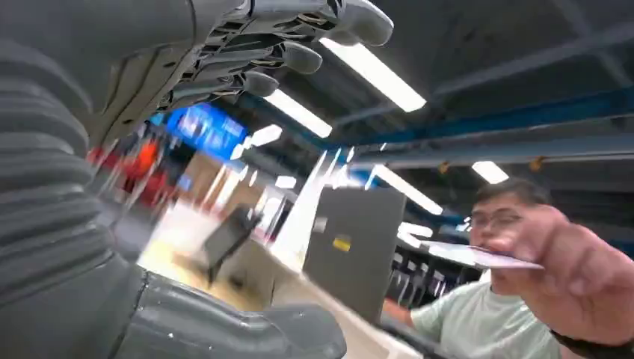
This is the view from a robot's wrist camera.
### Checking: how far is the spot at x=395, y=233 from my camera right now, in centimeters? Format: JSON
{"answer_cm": 64.0}

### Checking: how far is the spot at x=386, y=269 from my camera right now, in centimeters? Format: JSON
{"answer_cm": 62.9}

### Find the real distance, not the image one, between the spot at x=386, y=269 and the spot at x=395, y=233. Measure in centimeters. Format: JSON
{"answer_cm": 7.2}

